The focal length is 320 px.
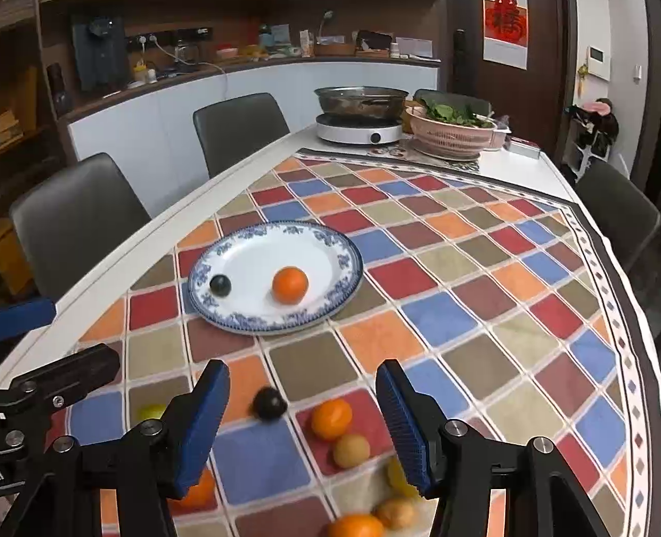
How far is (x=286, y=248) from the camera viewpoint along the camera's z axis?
1.408ft

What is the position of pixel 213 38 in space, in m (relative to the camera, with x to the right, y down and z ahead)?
(-0.671, -1.418, 1.472)

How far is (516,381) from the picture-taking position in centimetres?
26.2

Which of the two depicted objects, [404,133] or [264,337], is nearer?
[264,337]

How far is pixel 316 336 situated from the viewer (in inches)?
12.39

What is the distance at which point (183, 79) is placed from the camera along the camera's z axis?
39.17 inches

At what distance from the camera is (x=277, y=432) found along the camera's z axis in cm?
23.3

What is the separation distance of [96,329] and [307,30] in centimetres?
210.6

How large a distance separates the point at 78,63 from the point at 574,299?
1660 millimetres

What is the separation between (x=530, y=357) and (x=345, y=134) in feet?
2.206

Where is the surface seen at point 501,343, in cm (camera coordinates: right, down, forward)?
(18.5, 7.8, 29.9)

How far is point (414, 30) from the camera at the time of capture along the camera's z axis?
1592mm

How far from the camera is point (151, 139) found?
946mm

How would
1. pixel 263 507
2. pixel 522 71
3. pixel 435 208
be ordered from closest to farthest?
pixel 263 507 < pixel 435 208 < pixel 522 71

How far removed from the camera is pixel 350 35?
5.715 ft

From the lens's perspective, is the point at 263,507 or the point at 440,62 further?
the point at 440,62

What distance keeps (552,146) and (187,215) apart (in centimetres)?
245.7

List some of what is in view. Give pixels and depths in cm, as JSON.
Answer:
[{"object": "small dark plum", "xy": [219, 285], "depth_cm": 34.7}, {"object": "small tan fruit", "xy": [351, 450], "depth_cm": 20.2}, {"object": "blue-rimmed white plate", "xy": [340, 256], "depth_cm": 40.5}]
